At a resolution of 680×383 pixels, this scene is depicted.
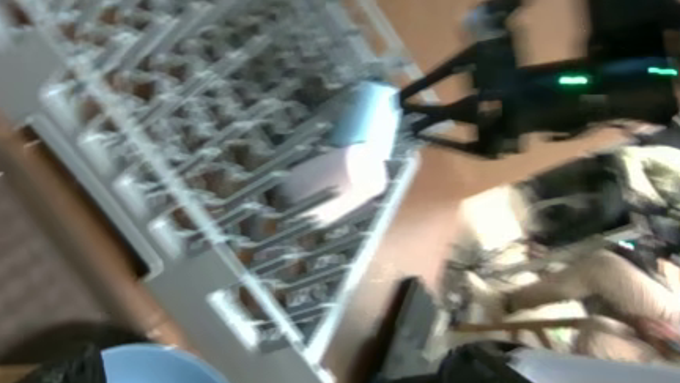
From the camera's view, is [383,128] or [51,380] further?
[383,128]

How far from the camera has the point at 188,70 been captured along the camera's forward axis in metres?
0.511

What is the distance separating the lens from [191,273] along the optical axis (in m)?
0.373

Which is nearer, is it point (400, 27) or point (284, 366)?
point (284, 366)

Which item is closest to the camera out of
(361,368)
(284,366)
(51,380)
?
(51,380)

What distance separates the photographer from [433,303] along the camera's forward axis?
0.730m

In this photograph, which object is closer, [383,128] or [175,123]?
[175,123]

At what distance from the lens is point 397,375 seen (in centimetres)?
59.1

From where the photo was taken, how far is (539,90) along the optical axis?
41.6cm

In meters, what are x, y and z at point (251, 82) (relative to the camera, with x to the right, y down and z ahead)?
(-0.103, -0.125, 0.582)

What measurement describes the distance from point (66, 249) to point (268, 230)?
0.209 metres

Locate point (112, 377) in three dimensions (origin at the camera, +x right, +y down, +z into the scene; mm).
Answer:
(-154, 126, 329)

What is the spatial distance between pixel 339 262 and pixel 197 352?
19.9 cm

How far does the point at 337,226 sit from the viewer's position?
0.604 m

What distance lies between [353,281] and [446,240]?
333 mm

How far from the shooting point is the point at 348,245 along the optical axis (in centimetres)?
59.8

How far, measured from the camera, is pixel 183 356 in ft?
1.155

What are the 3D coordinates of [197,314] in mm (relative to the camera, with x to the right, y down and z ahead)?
(-113, 97, 394)

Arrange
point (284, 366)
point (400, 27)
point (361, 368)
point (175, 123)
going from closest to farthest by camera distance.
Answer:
point (284, 366)
point (175, 123)
point (361, 368)
point (400, 27)

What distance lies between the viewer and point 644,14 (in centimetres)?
40.6

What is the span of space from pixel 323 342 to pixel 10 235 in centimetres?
29.7

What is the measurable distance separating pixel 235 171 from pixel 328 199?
0.318 ft

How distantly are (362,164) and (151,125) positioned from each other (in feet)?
0.692
